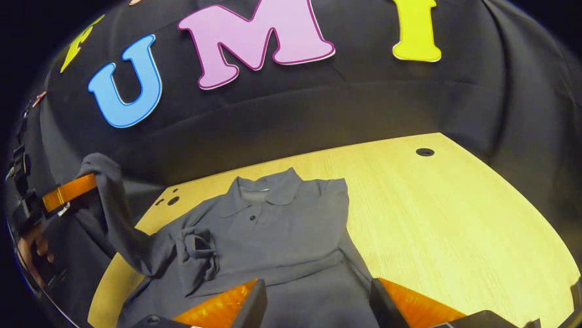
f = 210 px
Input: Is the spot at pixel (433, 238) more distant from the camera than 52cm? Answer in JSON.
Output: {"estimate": false}
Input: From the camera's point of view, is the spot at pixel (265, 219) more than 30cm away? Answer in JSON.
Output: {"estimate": true}
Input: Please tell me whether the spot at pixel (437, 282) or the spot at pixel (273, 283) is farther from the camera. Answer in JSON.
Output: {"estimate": "spot at pixel (273, 283)"}
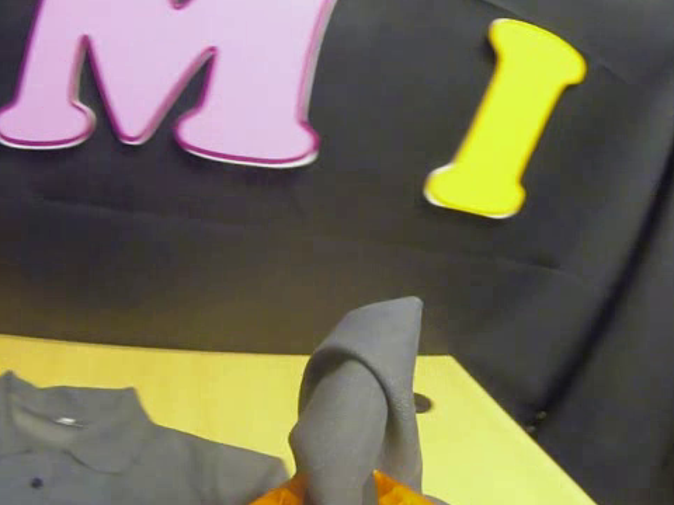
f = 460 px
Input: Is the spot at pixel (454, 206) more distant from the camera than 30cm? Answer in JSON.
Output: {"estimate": true}
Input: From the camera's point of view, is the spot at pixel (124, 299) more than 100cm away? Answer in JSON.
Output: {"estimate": false}
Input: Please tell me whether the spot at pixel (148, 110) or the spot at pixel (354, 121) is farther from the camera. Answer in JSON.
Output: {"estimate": "spot at pixel (354, 121)"}
